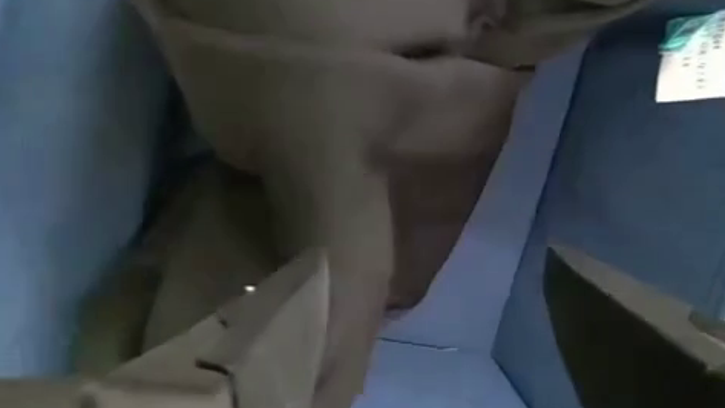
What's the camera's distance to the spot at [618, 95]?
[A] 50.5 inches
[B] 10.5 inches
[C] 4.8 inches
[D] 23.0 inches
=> B
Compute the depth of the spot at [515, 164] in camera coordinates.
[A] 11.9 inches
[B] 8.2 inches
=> A
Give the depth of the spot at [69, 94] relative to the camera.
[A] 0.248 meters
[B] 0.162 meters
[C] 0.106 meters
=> B
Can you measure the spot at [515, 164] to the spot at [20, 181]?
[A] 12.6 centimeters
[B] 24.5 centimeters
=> B
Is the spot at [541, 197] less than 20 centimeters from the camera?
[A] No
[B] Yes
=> A
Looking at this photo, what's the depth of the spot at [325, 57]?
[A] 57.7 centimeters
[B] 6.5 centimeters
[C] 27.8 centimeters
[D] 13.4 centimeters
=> D
